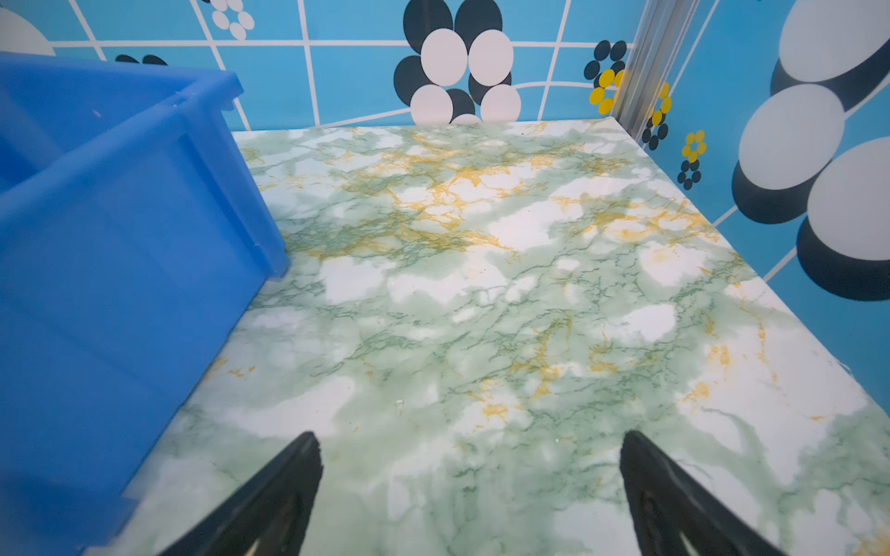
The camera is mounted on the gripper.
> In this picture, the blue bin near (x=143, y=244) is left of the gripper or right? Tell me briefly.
To line up with the blue bin near (x=143, y=244), the gripper must shift left.
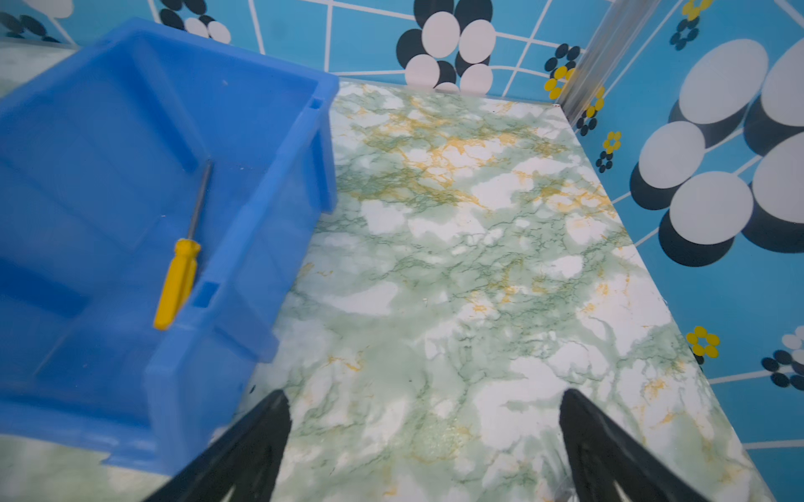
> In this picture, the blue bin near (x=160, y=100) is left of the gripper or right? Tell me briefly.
To line up with the blue bin near (x=160, y=100), the gripper must shift left.
